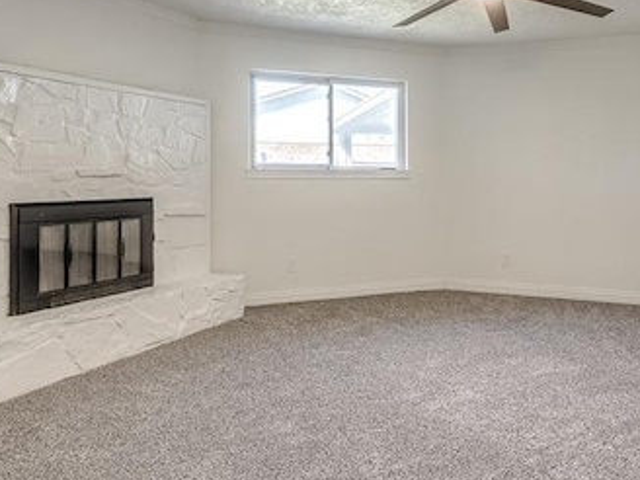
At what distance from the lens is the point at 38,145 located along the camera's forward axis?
3.74 m

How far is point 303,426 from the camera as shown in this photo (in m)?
2.71

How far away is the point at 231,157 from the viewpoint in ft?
16.7

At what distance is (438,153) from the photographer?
559 centimetres

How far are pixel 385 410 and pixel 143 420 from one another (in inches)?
43.3

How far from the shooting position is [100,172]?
4.11m

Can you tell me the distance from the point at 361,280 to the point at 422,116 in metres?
1.68

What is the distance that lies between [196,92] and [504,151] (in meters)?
2.81

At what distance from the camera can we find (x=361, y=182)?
17.7 ft

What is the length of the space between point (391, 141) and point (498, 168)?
3.54 ft

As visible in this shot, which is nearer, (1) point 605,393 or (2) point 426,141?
(1) point 605,393

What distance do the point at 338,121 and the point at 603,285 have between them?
113 inches

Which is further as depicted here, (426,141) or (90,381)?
(426,141)

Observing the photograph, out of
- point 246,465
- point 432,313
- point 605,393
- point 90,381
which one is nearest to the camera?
point 246,465

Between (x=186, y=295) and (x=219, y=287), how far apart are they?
0.34 meters

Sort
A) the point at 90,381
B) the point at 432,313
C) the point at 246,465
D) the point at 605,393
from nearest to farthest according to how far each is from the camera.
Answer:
the point at 246,465 < the point at 605,393 < the point at 90,381 < the point at 432,313

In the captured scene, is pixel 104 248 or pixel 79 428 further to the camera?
pixel 104 248

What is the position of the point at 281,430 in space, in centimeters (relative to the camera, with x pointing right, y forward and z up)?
(-14, 269, -82)

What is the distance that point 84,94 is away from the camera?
3.97 m

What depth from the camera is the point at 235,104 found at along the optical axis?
16.6 feet

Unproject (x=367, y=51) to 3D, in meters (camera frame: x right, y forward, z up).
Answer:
(0.46, 5.28, 1.76)

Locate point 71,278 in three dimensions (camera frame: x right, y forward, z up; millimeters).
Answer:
(-1475, 3917, -212)

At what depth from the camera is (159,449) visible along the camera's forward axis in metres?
2.58
